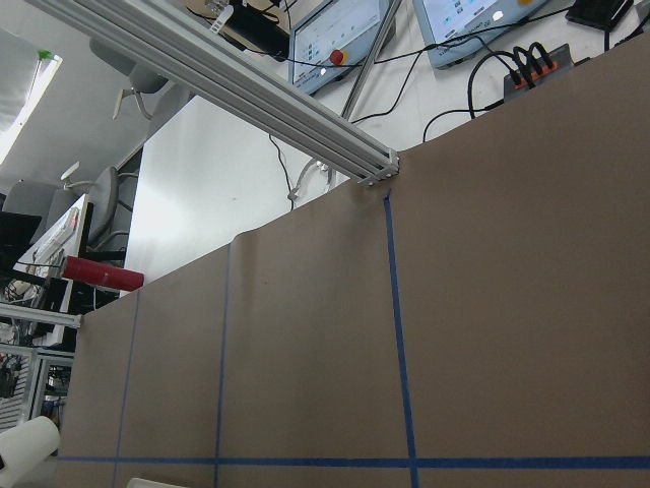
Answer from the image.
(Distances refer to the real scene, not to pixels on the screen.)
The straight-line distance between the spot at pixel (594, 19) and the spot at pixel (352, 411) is 607 mm.
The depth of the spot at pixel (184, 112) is 1587 mm.
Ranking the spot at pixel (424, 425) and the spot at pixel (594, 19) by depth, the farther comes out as the spot at pixel (594, 19).
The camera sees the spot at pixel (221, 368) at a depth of 851 mm.
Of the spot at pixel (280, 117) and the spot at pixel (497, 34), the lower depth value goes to the spot at pixel (280, 117).
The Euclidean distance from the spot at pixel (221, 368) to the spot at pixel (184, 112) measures 1035 mm.
